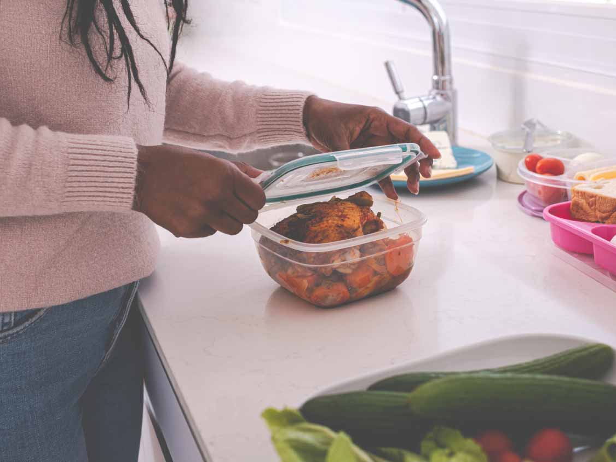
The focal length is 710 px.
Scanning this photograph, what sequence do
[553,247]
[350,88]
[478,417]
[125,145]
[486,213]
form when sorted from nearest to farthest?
[478,417] < [125,145] < [553,247] < [486,213] < [350,88]

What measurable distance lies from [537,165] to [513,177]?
184 mm

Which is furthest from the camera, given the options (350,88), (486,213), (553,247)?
(350,88)

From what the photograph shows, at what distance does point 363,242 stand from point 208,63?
239cm

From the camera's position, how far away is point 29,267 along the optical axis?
2.76ft

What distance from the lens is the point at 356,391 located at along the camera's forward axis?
1.91 ft

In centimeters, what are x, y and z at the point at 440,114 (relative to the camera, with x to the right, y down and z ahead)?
(30, -27, 161)

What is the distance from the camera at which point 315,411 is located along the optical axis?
1.84ft

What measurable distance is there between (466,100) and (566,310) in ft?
3.36

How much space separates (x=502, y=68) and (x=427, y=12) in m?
0.23

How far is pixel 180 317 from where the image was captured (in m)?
0.93

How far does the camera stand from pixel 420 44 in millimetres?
1997

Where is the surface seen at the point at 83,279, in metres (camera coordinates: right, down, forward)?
(-0.27, 0.06, 0.88)

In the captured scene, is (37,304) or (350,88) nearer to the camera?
(37,304)

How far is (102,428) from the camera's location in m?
1.11

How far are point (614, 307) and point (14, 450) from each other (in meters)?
0.75

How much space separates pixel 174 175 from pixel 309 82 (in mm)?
1896

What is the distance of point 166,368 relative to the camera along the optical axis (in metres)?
0.83

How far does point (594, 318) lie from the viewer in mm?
835

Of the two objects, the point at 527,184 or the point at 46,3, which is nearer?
the point at 46,3

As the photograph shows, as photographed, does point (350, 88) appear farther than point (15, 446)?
Yes

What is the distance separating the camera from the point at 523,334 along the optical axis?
2.17 feet

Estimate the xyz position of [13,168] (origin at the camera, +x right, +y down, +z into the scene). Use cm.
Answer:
(-30, -6, 74)
